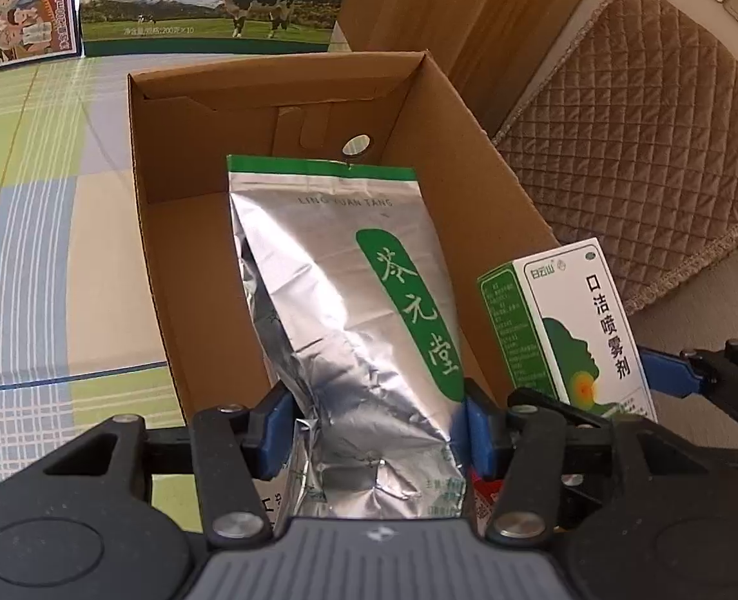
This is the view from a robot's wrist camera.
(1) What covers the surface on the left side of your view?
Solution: It is covered by a checked cloth in green, blue, white and beige.
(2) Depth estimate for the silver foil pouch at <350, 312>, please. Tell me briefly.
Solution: Around 124 millimeters.
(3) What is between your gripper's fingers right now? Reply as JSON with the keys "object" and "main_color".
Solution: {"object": "foil pouch", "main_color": "silver"}
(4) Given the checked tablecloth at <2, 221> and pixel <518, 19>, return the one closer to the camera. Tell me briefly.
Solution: Looks like the checked tablecloth at <2, 221>.
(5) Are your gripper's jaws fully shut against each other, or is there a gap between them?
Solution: There is a gap between the jaws, so the gripper is partly open.
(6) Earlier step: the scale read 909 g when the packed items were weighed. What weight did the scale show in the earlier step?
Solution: The scale showed 909 g.
